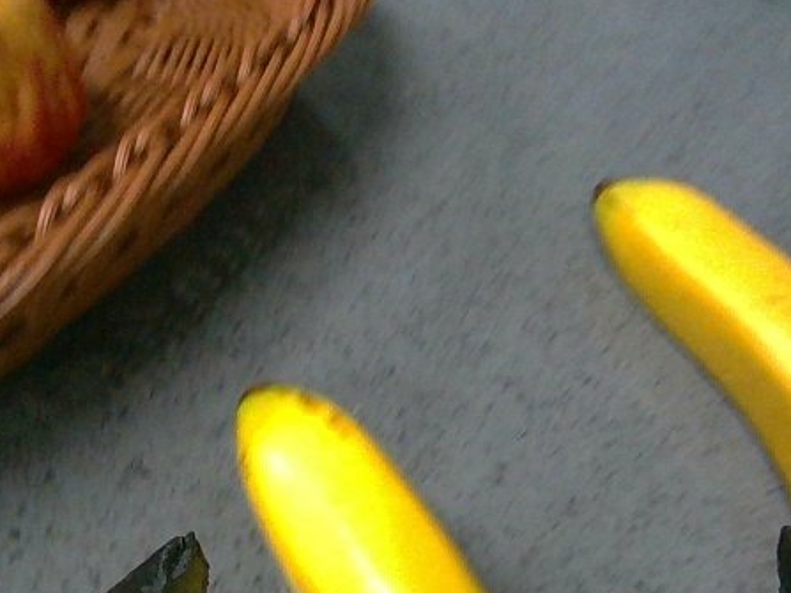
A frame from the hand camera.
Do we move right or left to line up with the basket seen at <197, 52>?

left

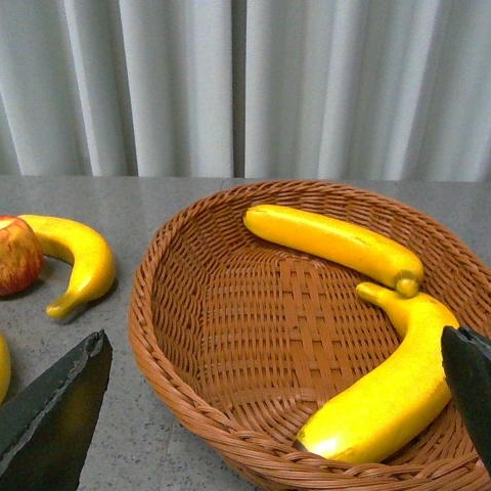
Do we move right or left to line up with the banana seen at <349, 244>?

right

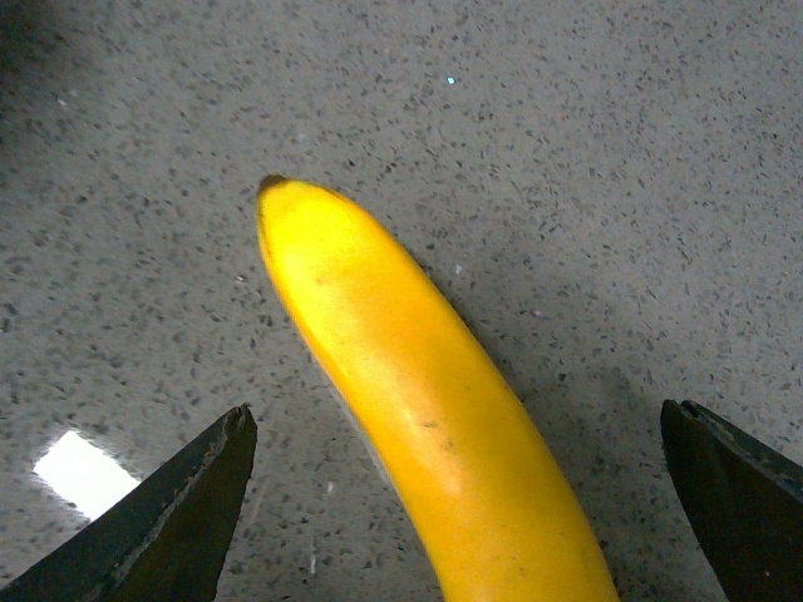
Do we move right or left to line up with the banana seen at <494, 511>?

right

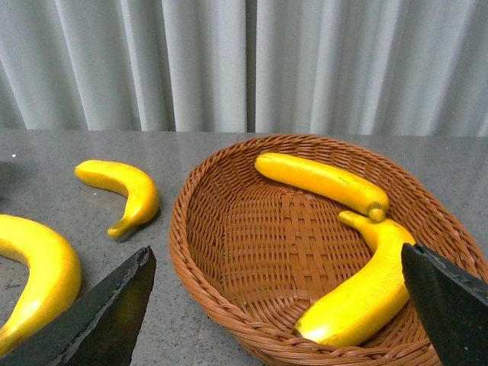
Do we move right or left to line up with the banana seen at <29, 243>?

left

